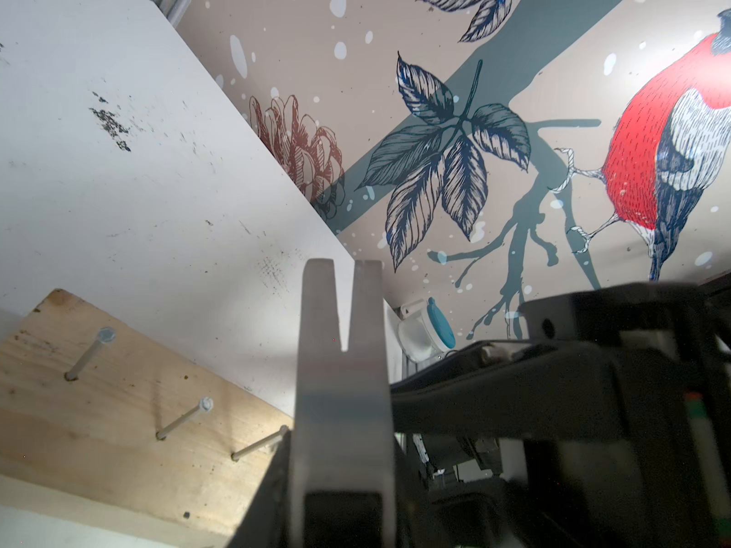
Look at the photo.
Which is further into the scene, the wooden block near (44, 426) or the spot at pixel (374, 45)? the spot at pixel (374, 45)
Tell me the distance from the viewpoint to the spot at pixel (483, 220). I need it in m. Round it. 0.61 metres
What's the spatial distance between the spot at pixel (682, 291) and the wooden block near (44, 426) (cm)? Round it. 23 centimetres
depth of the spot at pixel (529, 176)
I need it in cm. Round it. 57 centimetres
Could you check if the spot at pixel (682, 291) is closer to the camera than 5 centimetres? no
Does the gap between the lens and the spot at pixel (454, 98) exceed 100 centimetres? no
